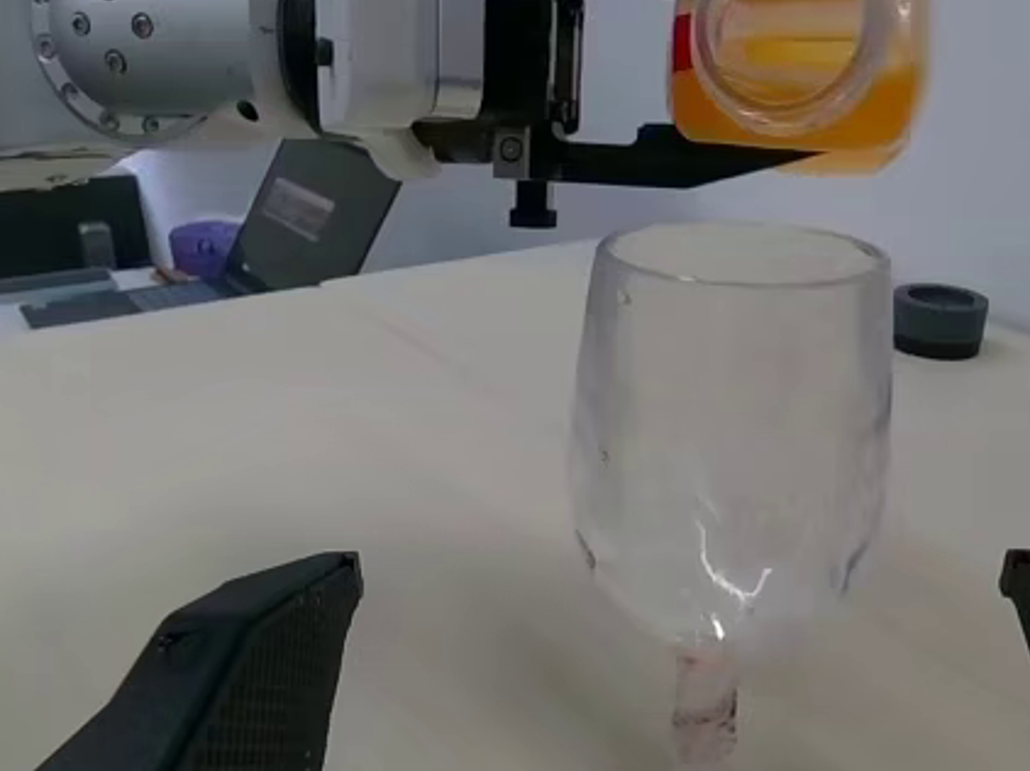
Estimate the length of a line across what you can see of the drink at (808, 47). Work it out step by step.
Actual span ≈ 5.9 cm
Endpoints: (675, 29), (927, 63)
Span in pixels = √((927 - 675)² + (63 - 29)²) = 254 px
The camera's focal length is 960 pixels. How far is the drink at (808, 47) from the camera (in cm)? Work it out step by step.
Depth = focal length × actual span / span in pixels = 960 × 5.9 / 254 = 22.3 cm
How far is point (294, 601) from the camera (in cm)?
8.5
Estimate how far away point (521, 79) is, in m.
0.241
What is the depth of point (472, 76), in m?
0.216
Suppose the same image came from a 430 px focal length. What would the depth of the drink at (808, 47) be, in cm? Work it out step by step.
Depth = focal length × actual span / span in pixels = 430 × 5.9 / 254 = 10.0 cm
